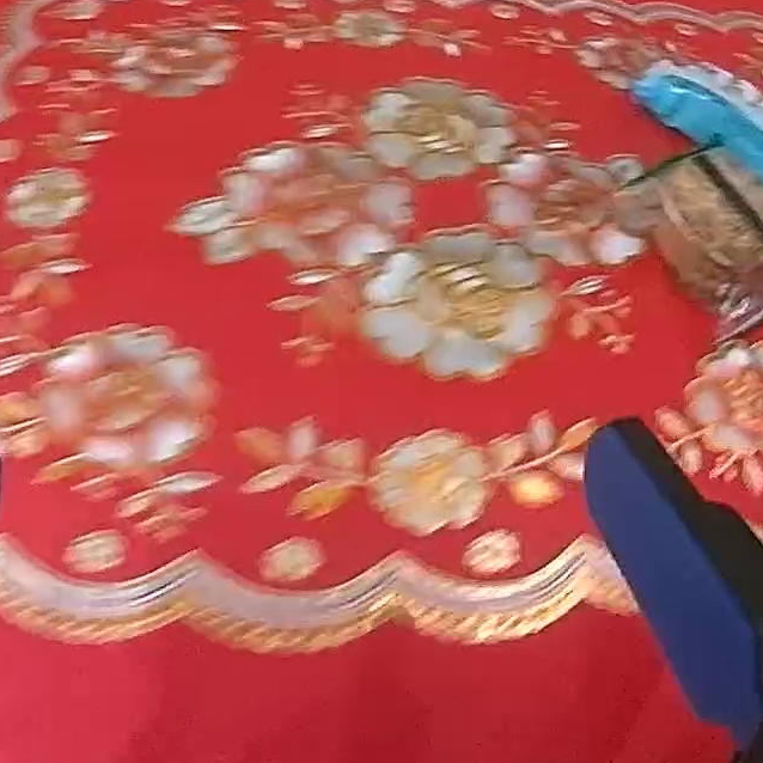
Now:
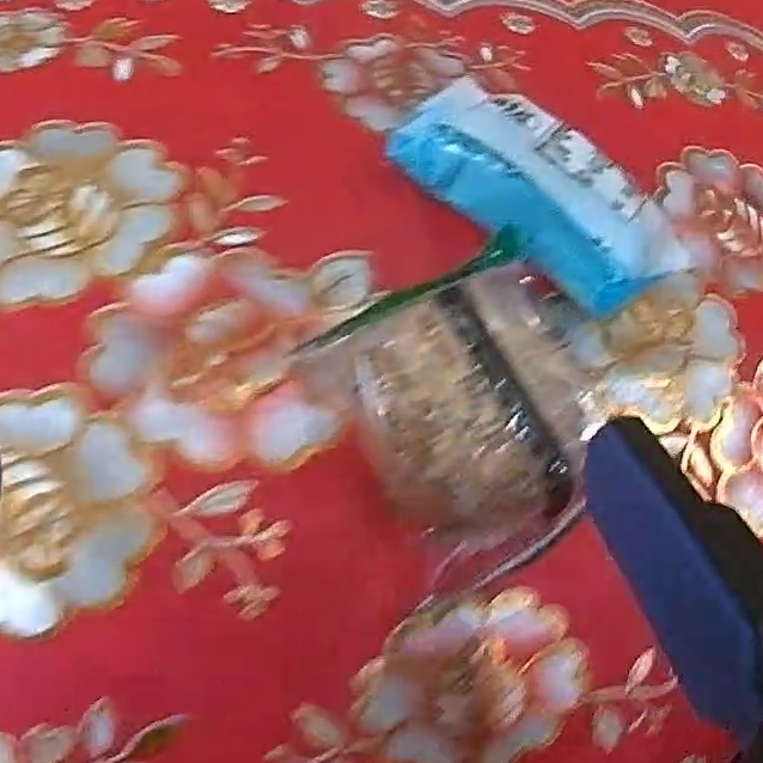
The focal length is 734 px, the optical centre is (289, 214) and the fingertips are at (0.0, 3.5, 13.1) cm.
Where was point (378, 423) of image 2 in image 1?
[679, 224]
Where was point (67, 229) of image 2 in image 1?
[449, 138]
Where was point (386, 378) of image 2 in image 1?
[679, 202]
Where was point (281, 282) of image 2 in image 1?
[591, 169]
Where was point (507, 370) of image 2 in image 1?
[742, 202]
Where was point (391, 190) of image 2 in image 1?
[639, 120]
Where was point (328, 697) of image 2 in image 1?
[673, 402]
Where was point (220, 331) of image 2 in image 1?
[563, 194]
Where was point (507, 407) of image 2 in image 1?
[745, 219]
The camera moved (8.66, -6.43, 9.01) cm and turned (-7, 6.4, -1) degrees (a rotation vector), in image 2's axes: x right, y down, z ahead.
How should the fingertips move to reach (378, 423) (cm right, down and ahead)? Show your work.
In image 1: (679, 224)
Lens distortion: large, but it mostly cancels out here
With the camera's turn undone = (679, 224) rotated by (7, -6.4, 1) degrees = (582, 142)
Parallax in y = 142 − 423 = -281 px
Pixels from centre = 142 − 214 = -72 px
Depth = (focal length × move down − pixels from centre × move ahead) / parallax = (734 × (-6.43) − (-72) × 9.01) / (-281) = (-4719.62 − (-648.72)) / (-281) = -4070.9 / (-281) = 14.5 cm
Right of the camera ≈ 1.8 cm
Down from the camera ≈ 4.3 cm
From the fingertips = (right, down, depth) − fingertips = (1.8, 4.3, 14.5) − (0.0, 3.5, 13.1) = (1.8, 0.8, 1.4) cm
Is that point where the fingertips would close? maybe
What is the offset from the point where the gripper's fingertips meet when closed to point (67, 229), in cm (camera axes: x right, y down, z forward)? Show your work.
In image 1: (449, 138)
Lens distortion: small
With the camera's turn undone = (449, 138) rotated by (7, -6.4, 1) degrees = (369, 50)
Parallax in x = 369 − 67 = 302 px
Pixels from centre = 369 − 289 = 80 px
Depth = (focal length × move right − pixels from centre × move ahead) / parallax = (734 × 8.66 − 80 × 9.01) / 302 = (6356.44 − 720.8) / 302 = 5635.64 / 302 = 18.7 cm
Right of the camera = (x − centre x) × depth / focal length = (67 − 289) × 18.7 / 734 = -5.7 cm
Down from the camera = (y − centre y) × depth / focal length = (229 − 214) × 18.7 / 734 = 0.4 cm
From the fingertips = (right, down, depth) − fingertips = (-5.7, 0.4, 18.7) − (0.0, 3.5, 13.1) = (-5.7, -3.1, 5.6) cm
Is that point where the fingertips would close? no
